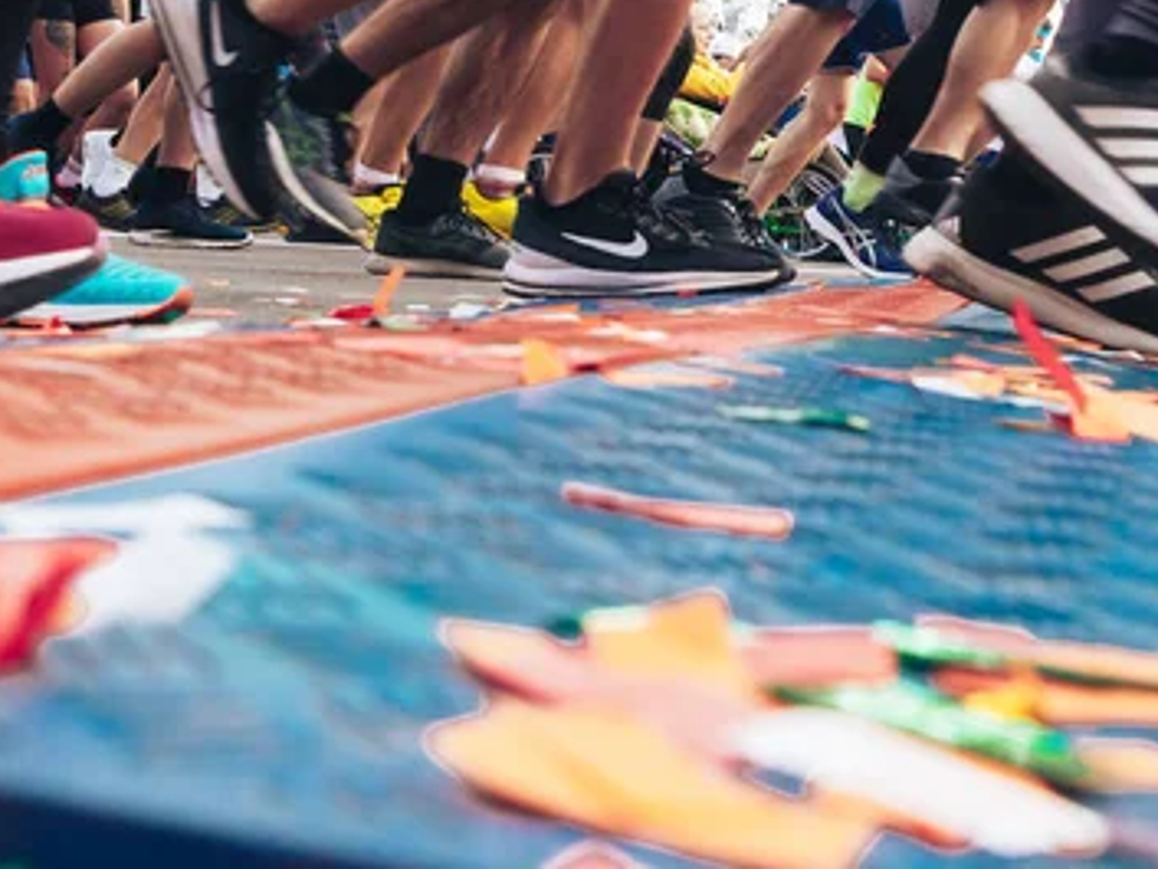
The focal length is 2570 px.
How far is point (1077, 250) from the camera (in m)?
2.194
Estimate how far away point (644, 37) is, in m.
2.577
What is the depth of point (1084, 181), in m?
2.032
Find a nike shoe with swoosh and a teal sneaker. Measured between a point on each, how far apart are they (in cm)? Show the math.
Nike shoe with swoosh: at (624, 250), depth ≈ 272.4 cm
Teal sneaker: at (116, 296), depth ≈ 210.8 cm
Offset across the image ≈ 40.9 cm
Depth offset = 272.4 - 210.8 = 61.6 cm
Straight-line distance = √(offset across the image² + depth offset²) = √(40.9² + 61.6²) = 73.9 cm
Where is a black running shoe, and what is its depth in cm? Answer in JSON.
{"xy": [1067, 273], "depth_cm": 220.8}
